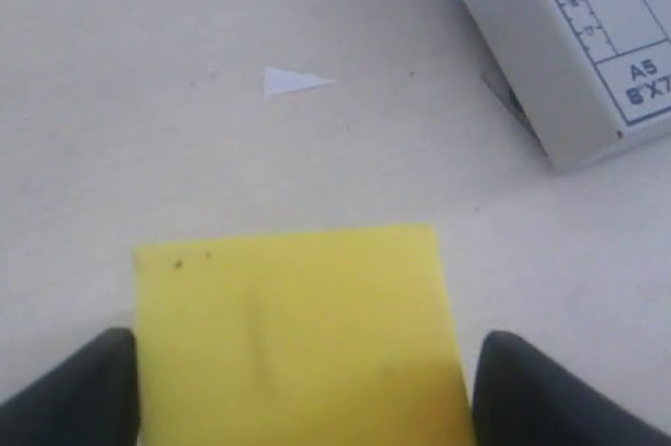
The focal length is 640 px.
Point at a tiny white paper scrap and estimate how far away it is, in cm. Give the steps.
Location: (294, 81)
Edge pixels: (264, 81), (333, 81)
Size in pixels = 333 - 264 = 69 px
Physical size ≈ 2.1 cm
Depth = focal length * physical size / size in pixels = 640 * 2.1 / 69 = 19.5 cm
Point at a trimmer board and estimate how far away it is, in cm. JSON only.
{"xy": [585, 86], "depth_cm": 17.5}
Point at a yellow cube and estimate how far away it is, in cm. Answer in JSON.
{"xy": [299, 386], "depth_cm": 11.5}
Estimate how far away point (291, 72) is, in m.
0.197
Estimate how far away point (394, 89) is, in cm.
20.1
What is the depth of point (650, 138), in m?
0.193
